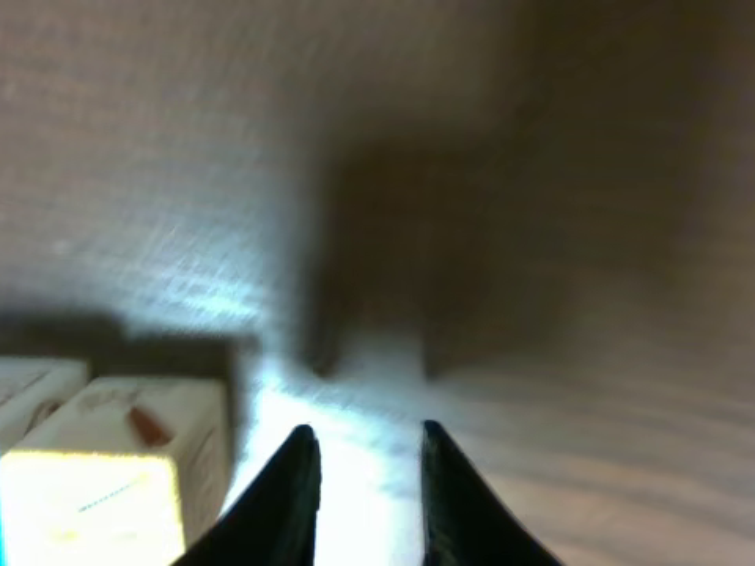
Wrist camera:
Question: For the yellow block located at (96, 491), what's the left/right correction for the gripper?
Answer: left: 4.3 centimeters

